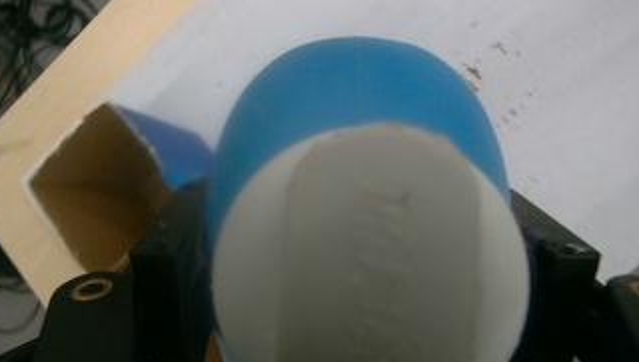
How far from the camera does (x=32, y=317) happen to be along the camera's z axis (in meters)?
1.257

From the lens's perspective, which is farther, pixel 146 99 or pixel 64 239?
pixel 146 99

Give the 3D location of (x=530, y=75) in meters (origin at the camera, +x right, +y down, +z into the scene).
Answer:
(0.204, -0.103, 0.432)

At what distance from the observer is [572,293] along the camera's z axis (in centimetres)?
7.7

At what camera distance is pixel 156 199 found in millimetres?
485

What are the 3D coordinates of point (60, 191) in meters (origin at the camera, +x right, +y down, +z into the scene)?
(-0.223, 0.009, 0.361)

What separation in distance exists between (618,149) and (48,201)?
20.00 inches

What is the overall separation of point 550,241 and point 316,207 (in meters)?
0.046

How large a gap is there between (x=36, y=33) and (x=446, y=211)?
1.576m

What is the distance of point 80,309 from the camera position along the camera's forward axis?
6.5cm

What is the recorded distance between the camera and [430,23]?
447 mm

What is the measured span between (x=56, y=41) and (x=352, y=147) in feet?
4.960

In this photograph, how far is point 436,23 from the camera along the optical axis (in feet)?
1.465

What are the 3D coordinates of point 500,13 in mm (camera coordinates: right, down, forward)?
(177, -165, 438)

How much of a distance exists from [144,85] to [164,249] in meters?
0.474

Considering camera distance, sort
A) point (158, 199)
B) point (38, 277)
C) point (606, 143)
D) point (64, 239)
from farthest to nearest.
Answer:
1. point (38, 277)
2. point (158, 199)
3. point (606, 143)
4. point (64, 239)

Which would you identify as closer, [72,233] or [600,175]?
[72,233]

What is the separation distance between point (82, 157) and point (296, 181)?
35.5 centimetres

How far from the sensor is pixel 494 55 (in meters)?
0.438

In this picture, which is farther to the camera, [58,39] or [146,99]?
[58,39]

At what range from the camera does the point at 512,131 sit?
43.4 centimetres

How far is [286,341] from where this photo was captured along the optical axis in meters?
0.065

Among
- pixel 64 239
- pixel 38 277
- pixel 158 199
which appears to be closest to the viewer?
pixel 64 239
